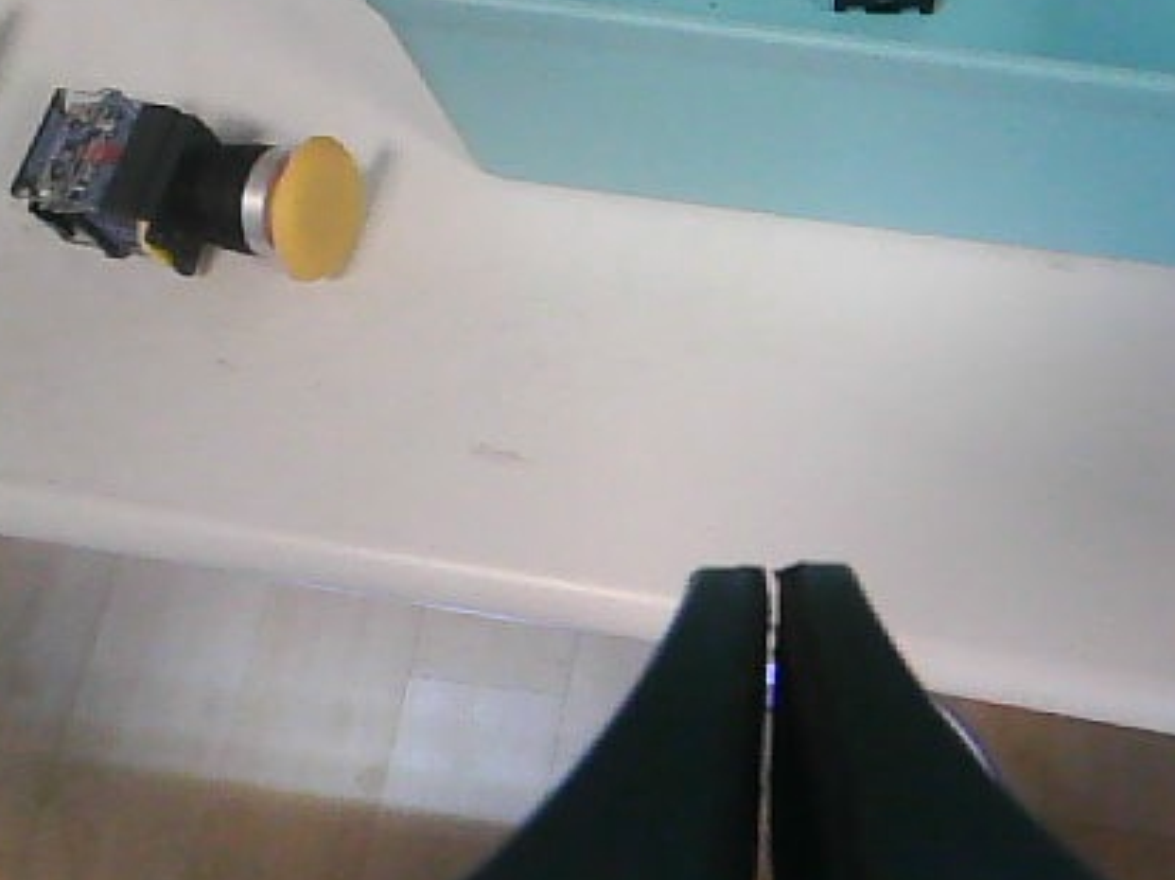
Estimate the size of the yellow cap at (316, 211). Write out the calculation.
Actual size ≈ 3.6 cm
Endpoints: (316, 137), (316, 276)
Apparent size = 276 − 137 = 139 px
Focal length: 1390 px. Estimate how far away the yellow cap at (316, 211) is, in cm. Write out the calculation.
Distance from the camera = focal length × actual size ÷ apparent size = 1390 × 3.6 ÷ 139 = 36.0 cm
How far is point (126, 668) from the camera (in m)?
1.082
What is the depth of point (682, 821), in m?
0.075
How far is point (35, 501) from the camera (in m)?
0.354
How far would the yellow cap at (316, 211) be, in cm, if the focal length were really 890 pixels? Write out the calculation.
Distance from the camera = focal length × actual size ÷ apparent size = 890 × 3.6 ÷ 139 = 23.1 cm
